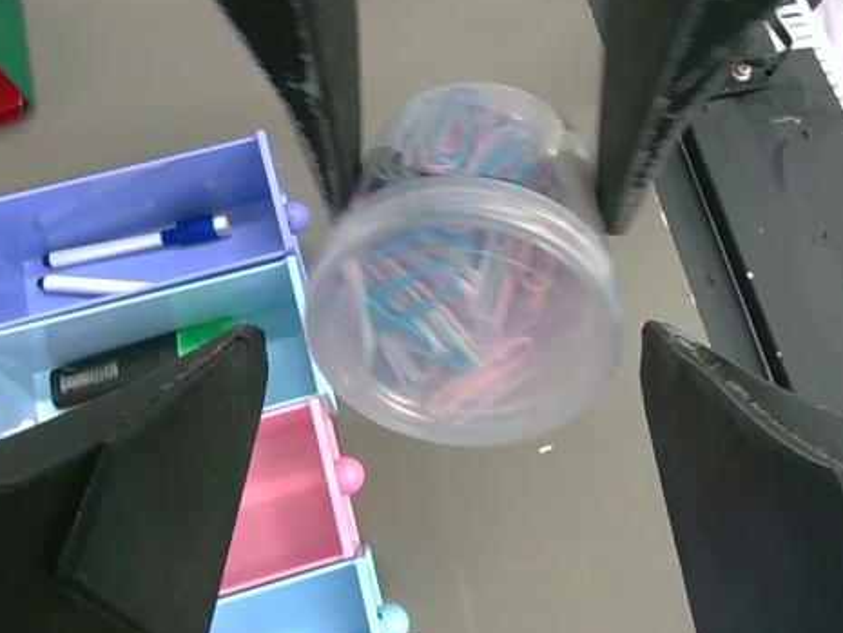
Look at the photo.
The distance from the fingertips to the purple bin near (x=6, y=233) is 14.0 in.
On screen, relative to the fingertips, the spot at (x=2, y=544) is lower.
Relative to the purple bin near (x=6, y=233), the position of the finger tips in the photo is lower.
